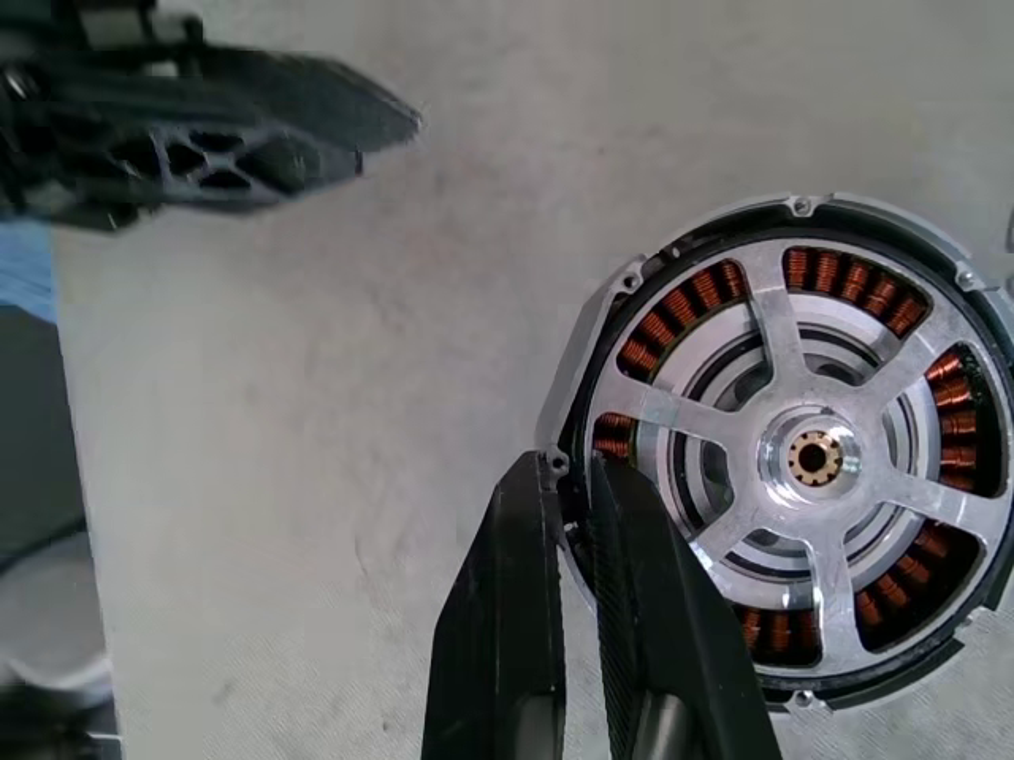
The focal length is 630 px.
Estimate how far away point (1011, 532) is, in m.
0.09
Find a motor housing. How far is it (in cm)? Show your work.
Pixel: (791, 461)
Edges: (776, 197), (776, 705)
Size in pixels = 705 - 197 = 508 px
Physical size: about 8.0 cm
Distance = focal length * physical size / size in pixels = 630 * 8.0 / 508 = 9.9 cm
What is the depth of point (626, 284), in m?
0.10
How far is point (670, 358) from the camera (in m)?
0.10
